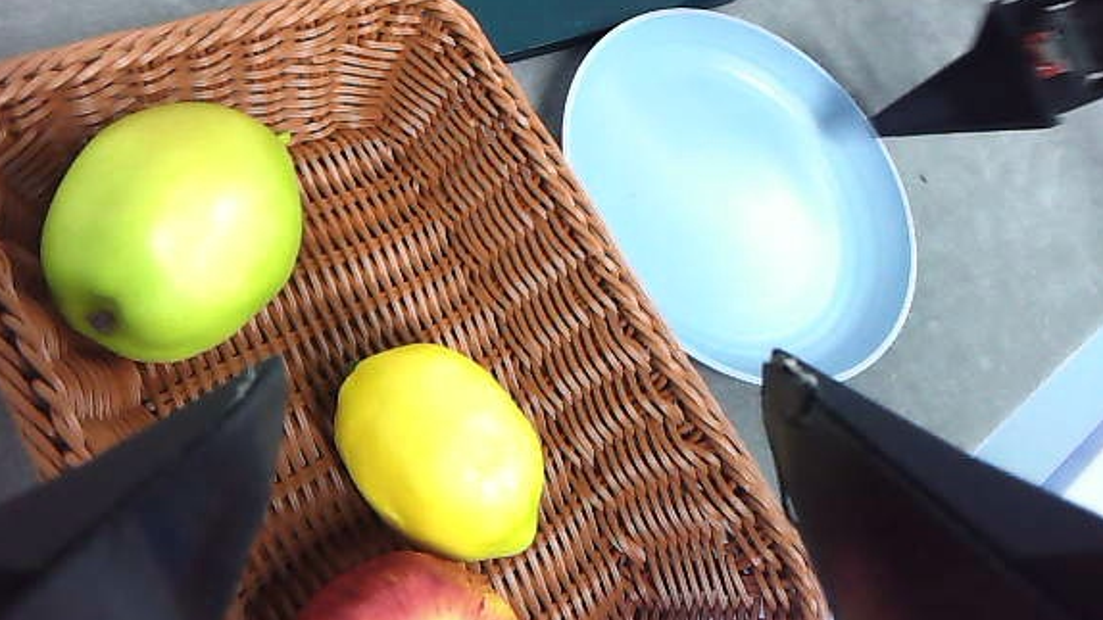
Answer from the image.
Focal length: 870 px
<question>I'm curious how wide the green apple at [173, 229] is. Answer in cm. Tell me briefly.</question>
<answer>I'd put it at 7.2 centimetres.</answer>
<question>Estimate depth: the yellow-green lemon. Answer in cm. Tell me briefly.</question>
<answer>Close to 26.6 centimetres.</answer>
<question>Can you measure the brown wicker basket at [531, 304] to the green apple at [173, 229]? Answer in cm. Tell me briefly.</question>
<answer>Looks like 14.3 centimetres.</answer>
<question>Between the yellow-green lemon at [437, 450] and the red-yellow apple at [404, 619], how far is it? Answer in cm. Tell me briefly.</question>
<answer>The distance is about 4.7 centimetres.</answer>
